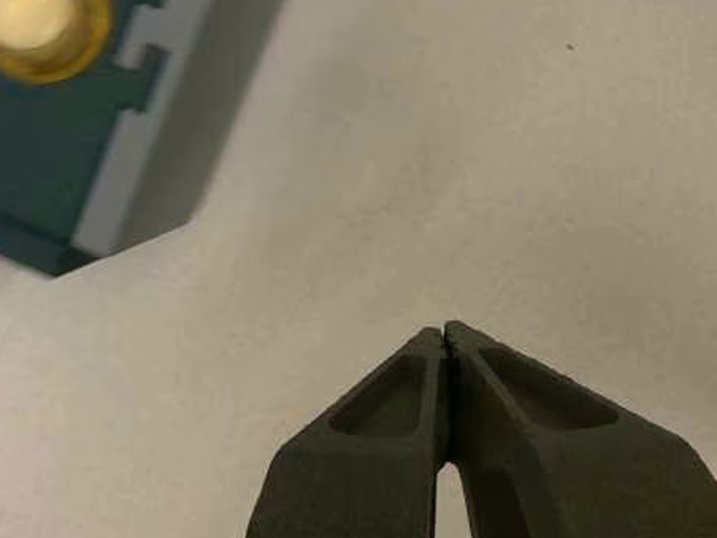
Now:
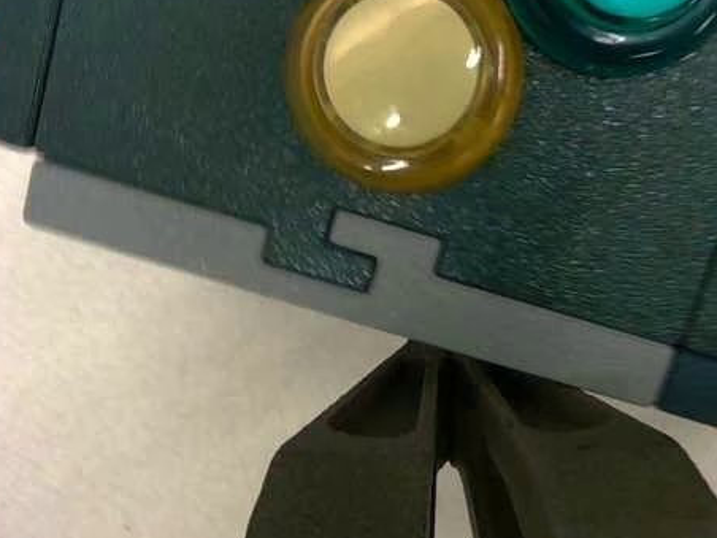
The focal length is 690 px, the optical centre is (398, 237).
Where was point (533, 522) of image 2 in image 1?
on the gripper
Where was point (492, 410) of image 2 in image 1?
on the gripper
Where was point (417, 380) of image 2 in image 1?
on the gripper
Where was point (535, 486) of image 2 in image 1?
on the gripper
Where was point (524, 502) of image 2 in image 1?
on the gripper
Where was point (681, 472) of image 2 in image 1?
on the gripper
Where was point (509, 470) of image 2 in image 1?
on the gripper
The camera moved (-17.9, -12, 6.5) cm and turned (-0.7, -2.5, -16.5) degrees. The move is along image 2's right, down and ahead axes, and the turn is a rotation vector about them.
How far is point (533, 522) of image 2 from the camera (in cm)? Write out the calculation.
In image 1: it moves with the camera, so can't triangulate
Estimated depth ≈ 7.6 cm
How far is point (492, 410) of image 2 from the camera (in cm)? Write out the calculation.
In image 1: it moves with the camera, so can't triangulate
Estimated depth ≈ 9.7 cm
